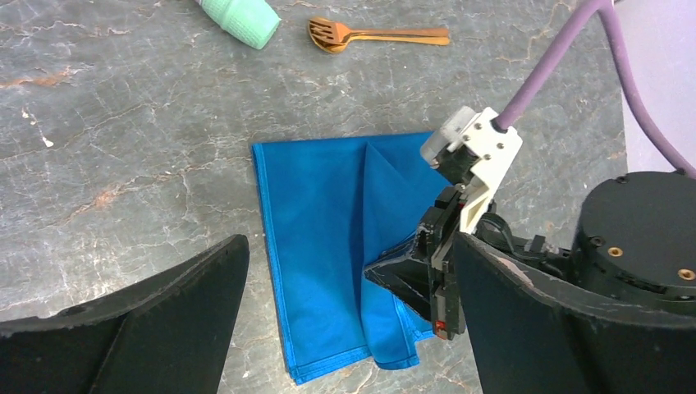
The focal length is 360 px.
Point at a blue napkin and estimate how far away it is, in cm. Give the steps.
Location: (349, 189)
Edges: (345, 138), (379, 366)
Size in pixels = sqrt((379 - 345)^2 + (366 - 138)^2) = 231 px
True size: about 24.7 cm
Distance = focal length * true size / size in pixels = 360 * 24.7 / 231 = 38.5 cm
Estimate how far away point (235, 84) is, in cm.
34.2
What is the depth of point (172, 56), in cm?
31.7
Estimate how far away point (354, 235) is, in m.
0.390
